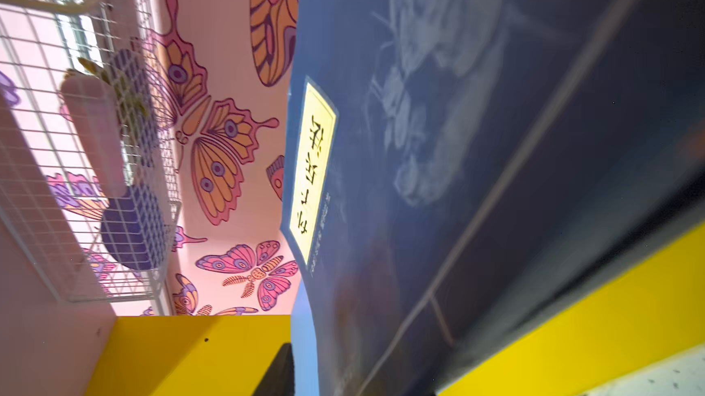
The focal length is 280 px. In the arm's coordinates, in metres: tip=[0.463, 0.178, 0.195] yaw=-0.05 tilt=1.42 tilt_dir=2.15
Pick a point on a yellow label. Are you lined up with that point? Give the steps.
Yellow label: pixel (319, 116)
Where the gripper would land, going straight down: (677, 351)
Offset right in the image ≈ 0.003 m
Offset up in the image ≈ 0.096 m
Image right, in the arm's axes = (cos(yaw), sin(yaw)) = (cos(-0.05), sin(-0.05)) = (0.999, -0.050)
Image up, in the arm's axes = (-sin(yaw), cos(yaw)) = (0.050, 0.999)
Move = offset right × image right + offset up × image up = 0.003 × (0.999, -0.050) + 0.096 × (0.050, 0.999) = (0.008, 0.096) m
New position = tip + move = (0.463, 0.178) + (0.008, 0.096) = (0.471, 0.274) m
Length of the move = √(0.008² + 0.096²) = 0.096 m
Lined up (within 0.02 m)? 0.096 ≥ 0.02, so no
